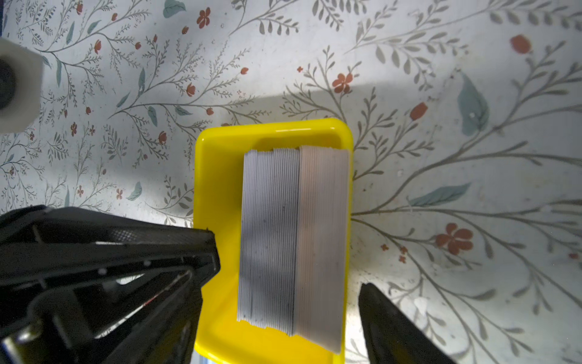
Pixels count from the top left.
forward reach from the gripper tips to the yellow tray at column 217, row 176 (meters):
0.059
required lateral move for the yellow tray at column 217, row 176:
left
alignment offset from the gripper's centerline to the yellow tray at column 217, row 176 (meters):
left 0.040, up 0.028
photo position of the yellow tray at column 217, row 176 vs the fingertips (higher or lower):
higher
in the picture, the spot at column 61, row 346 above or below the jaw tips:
below
